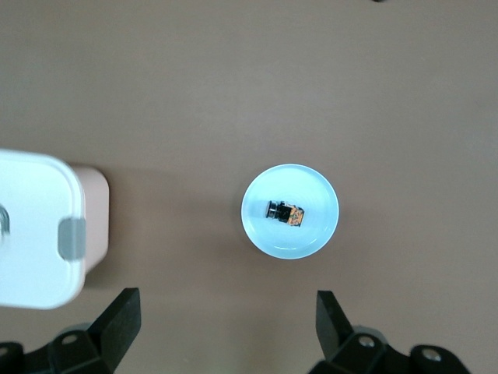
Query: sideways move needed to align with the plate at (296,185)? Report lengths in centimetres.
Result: right by 10.3
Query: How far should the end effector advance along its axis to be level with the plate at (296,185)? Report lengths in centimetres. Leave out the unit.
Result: 41.7
